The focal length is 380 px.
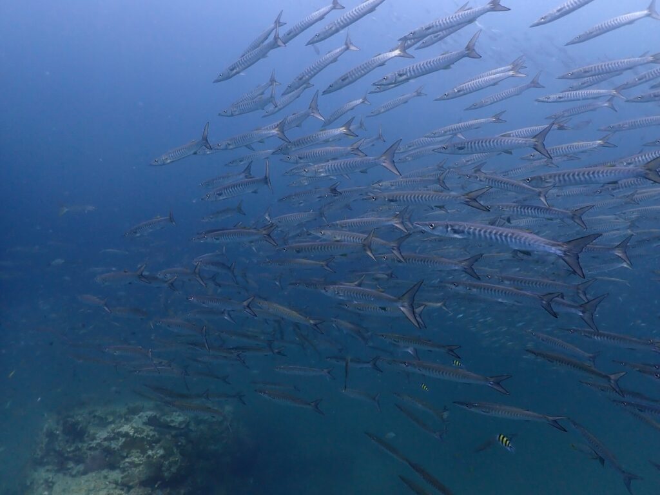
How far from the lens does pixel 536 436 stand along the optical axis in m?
14.9

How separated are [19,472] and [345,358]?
9.64 meters

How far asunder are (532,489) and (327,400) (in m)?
7.34

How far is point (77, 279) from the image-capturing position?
25781 millimetres

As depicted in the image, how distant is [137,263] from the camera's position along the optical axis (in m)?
21.1

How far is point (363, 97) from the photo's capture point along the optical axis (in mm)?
7871

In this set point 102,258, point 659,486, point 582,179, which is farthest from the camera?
point 102,258

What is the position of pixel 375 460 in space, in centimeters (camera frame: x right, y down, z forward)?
(138, 645, 1165)

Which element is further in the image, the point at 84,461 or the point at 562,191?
the point at 84,461

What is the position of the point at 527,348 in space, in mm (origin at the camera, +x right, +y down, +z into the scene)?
(3115, 1590, 6066)

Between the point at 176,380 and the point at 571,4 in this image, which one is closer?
the point at 571,4

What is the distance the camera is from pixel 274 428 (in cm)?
1237

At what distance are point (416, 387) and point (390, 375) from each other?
1455 mm

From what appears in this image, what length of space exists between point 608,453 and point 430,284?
4.30 m

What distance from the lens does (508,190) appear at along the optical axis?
5.64m

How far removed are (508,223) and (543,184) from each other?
4.28 ft

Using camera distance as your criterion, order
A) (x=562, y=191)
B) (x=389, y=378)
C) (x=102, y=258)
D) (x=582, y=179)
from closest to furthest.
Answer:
(x=582, y=179), (x=562, y=191), (x=389, y=378), (x=102, y=258)

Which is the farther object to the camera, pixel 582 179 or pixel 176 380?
pixel 176 380

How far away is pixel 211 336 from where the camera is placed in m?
8.79

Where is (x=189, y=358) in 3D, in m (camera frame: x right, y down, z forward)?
(-2.89, 2.28, 7.89)

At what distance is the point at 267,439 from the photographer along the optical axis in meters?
11.6

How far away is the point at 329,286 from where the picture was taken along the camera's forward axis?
5.55 meters

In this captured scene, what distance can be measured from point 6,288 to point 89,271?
14.6m
